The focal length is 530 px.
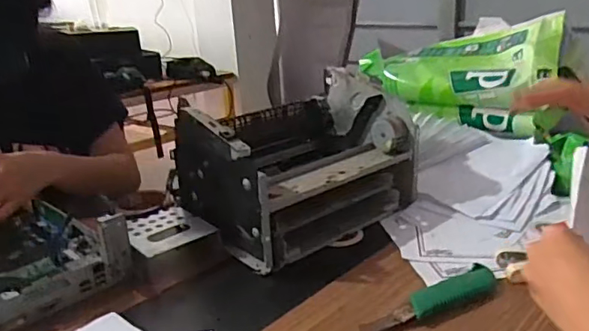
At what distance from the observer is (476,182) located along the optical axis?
872 mm

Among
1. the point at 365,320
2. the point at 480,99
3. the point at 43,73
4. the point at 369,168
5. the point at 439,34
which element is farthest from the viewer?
the point at 439,34

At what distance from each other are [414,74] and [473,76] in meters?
0.12

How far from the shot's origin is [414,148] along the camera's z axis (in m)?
0.80

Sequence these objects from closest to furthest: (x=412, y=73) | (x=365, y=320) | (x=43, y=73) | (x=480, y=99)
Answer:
(x=365, y=320), (x=480, y=99), (x=412, y=73), (x=43, y=73)

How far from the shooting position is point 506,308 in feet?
1.71

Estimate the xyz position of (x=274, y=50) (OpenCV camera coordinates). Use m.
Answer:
(-0.083, -0.483, 2.240)

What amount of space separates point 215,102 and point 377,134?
5.221 ft

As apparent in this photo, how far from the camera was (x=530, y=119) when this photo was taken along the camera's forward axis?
2.976 feet

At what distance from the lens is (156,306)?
0.69 m

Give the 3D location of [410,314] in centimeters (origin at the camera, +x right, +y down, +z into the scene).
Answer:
(11.9, 15.3, 54.7)

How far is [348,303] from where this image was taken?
579 millimetres

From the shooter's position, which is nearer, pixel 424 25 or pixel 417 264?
pixel 417 264

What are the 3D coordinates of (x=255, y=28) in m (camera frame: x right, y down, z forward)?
(-0.160, -0.569, 2.220)

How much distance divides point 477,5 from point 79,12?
157.0 cm

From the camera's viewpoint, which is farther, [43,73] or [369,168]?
[43,73]

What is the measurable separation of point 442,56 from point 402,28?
1.00 meters

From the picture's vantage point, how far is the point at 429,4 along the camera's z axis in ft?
6.53

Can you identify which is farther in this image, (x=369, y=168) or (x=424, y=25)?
(x=424, y=25)

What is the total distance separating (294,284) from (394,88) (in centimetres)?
51.5

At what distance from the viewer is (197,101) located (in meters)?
2.23

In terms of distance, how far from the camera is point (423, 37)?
6.712ft

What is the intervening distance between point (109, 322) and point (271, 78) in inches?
70.14
